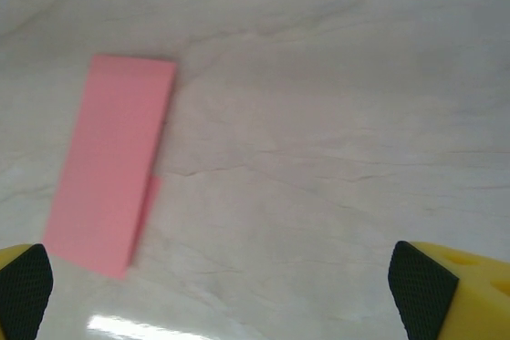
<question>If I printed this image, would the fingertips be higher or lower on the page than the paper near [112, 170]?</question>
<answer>lower</answer>
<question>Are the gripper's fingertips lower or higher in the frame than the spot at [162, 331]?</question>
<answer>higher</answer>
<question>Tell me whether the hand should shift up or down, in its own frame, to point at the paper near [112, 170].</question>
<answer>down</answer>
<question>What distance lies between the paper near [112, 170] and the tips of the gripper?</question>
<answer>25.8 centimetres</answer>
